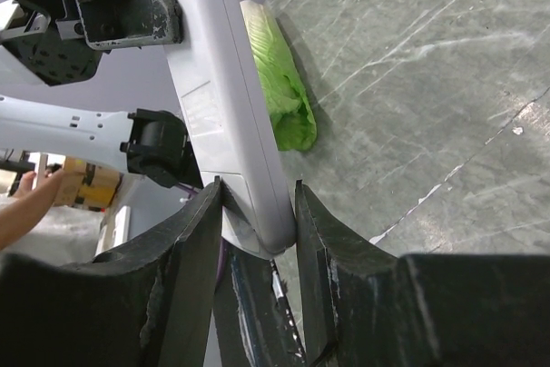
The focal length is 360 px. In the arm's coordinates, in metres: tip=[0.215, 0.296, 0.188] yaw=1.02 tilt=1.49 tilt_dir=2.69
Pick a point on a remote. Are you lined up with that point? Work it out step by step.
Remote: at (216, 67)
Going straight down, the gripper lands at: (259, 191)
Offset right in the picture ≈ 0.028 m (measured in the arm's xy plane; from this camera angle, the point appears left of the landing spot)
Offset up in the picture ≈ 0.024 m
Picture right, in the arm's axes = (cos(yaw), sin(yaw)) = (cos(1.02), sin(1.02)) = (0.523, 0.852)
Picture up, in the arm's axes = (-sin(yaw), cos(yaw)) = (-0.852, 0.523)
Move = offset right × picture right + offset up × picture up = 0.028 × (0.523, 0.852) + 0.024 × (-0.852, 0.523) = (-0.006, 0.036) m
New position = tip + move = (0.215, 0.296) + (-0.006, 0.036) = (0.209, 0.332) m
Length of the move = √((-0.006)² + 0.036²) = 0.036 m
Lined up (within 0.02 m)? 0.036 ≥ 0.02, so no
